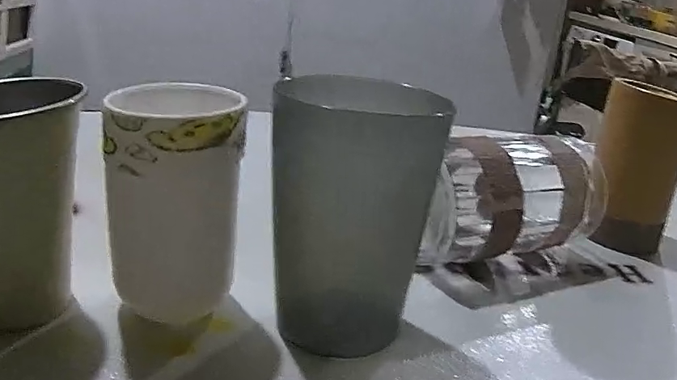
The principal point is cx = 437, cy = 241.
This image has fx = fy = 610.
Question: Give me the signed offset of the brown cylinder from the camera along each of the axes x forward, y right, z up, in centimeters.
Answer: 40.2, 15.3, 10.3

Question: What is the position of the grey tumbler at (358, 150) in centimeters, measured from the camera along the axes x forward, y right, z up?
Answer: 21.9, -2.6, 4.8

